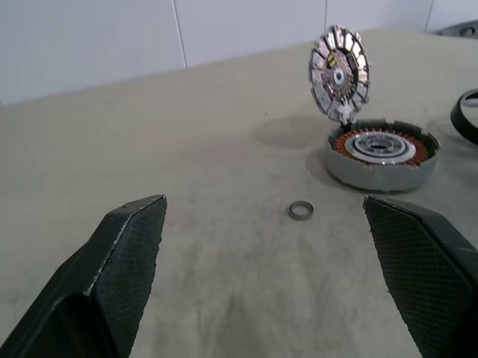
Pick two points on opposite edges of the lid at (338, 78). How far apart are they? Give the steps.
True span ≈ 8.6 cm
Opposite edges: (337, 121), (340, 27)
Span in the image = √((340 − 337)² + (121 − 27)²) = 94 px
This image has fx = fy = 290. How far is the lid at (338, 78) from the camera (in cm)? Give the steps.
Depth = focal length × true span / span in the image = 290 × 8.6 / 94 = 26.5 cm
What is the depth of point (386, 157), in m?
0.236
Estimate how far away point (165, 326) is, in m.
0.158
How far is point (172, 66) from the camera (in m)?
0.730
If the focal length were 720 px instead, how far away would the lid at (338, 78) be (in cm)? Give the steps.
Depth = focal length × true span / span in the image = 720 × 8.6 / 94 = 65.9 cm
